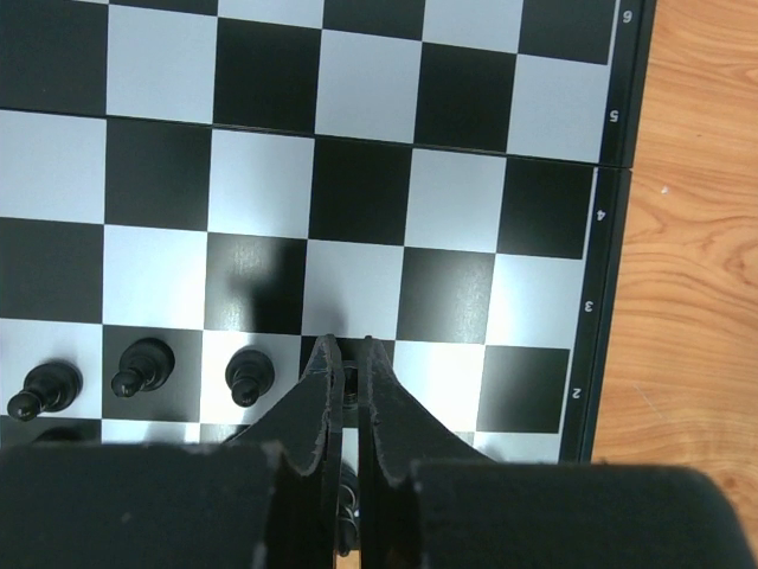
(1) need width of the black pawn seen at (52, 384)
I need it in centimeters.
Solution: 1.4 cm
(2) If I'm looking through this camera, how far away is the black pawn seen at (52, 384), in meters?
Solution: 0.155 m
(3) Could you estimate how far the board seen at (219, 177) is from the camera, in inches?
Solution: 6.3 in
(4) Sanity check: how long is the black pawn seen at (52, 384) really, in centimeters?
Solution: 2.2 cm
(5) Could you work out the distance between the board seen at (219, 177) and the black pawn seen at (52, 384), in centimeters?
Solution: 8.1 cm
